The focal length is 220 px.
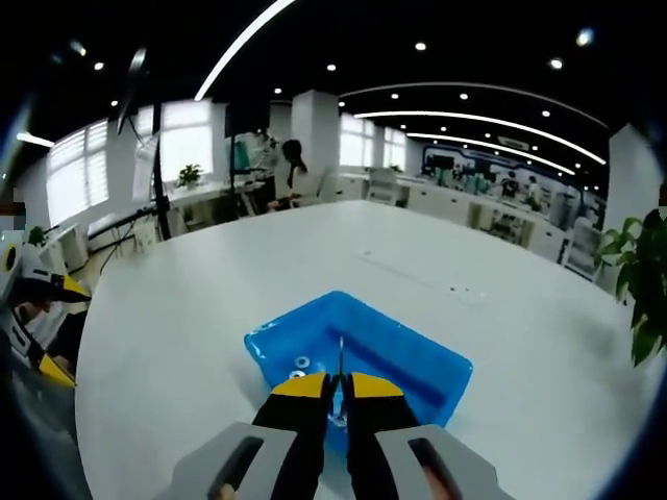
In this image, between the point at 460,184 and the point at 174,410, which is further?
the point at 460,184

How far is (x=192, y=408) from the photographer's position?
0.143 m

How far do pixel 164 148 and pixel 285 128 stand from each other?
258.9 cm

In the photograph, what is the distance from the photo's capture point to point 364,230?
2.048ft

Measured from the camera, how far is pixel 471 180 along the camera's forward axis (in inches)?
163.46

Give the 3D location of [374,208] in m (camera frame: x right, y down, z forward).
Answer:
(0.166, -0.257, 0.917)

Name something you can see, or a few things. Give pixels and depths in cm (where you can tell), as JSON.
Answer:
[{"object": "blue container", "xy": [401, 352], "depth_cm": 19.9}, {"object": "tweezers", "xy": [341, 354]}]

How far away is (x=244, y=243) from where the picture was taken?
20.11 inches

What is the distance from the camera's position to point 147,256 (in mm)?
430

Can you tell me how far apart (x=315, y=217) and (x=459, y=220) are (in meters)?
2.063

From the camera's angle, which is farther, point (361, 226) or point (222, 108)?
point (222, 108)

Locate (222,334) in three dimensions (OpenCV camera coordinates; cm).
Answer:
(-14.0, 8.2, 23.9)

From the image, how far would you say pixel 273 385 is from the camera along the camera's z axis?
0.567ft

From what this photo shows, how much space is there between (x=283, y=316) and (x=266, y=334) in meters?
0.028

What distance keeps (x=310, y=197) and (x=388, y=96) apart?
3565mm

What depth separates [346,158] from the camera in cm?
501.0

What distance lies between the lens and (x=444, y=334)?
0.837 ft

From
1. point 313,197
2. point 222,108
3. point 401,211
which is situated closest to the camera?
point 401,211
